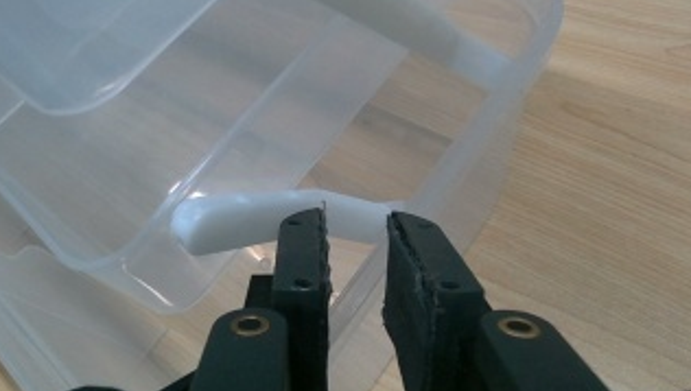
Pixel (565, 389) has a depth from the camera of 59 mm.
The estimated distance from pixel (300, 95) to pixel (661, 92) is 183 mm.
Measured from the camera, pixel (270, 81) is 292 mm away.
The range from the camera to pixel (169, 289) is 224 mm.
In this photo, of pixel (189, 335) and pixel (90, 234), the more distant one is pixel (90, 234).
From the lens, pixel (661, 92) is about 243 mm away.
